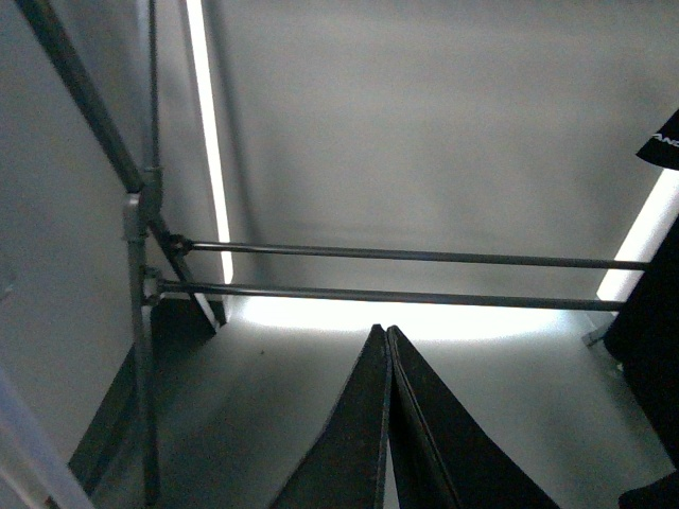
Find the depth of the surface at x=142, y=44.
roughly 79.6 centimetres
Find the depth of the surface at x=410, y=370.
roughly 8.1 centimetres
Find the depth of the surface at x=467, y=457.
roughly 6.2 centimetres
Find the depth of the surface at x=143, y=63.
roughly 80.3 centimetres
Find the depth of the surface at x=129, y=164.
roughly 77.8 centimetres
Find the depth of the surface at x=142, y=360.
roughly 93.2 centimetres
